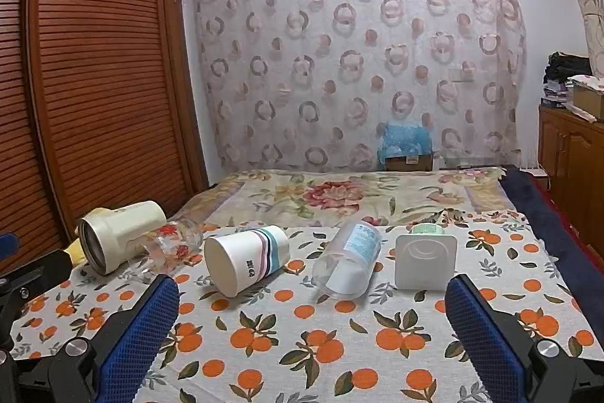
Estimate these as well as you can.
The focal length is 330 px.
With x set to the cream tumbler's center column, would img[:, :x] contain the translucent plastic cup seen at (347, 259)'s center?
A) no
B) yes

A) no

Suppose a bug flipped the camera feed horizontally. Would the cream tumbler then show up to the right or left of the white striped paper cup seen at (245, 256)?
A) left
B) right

B) right

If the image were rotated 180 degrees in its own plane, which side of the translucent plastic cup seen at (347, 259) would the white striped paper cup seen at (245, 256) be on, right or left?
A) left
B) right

B) right

